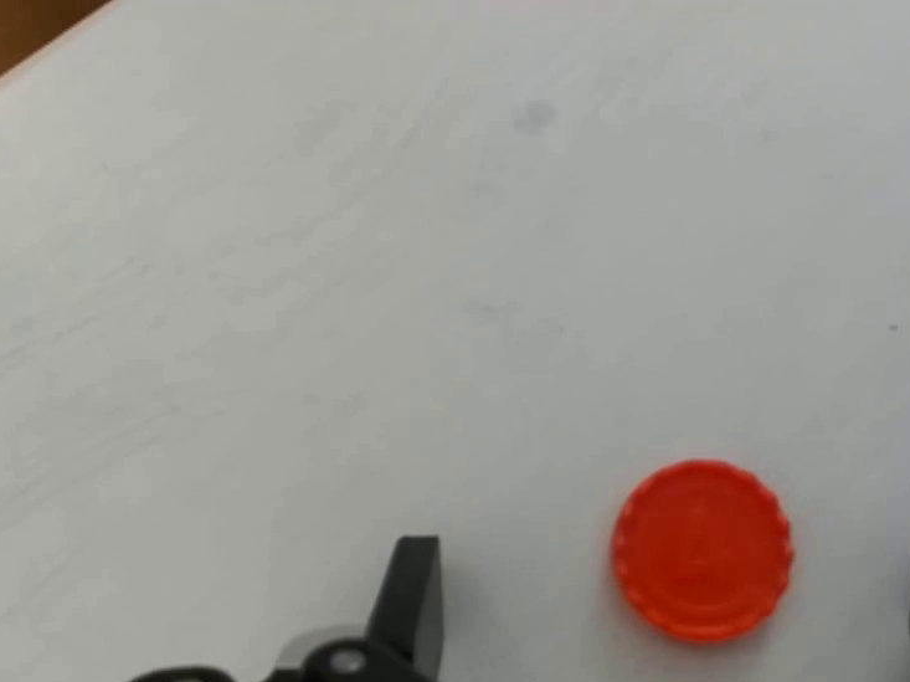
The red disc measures 3.3 cm across.
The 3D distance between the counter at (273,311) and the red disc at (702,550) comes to 8.8 cm.
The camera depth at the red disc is 16.2 cm.
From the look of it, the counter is 16.3 cm from the camera.
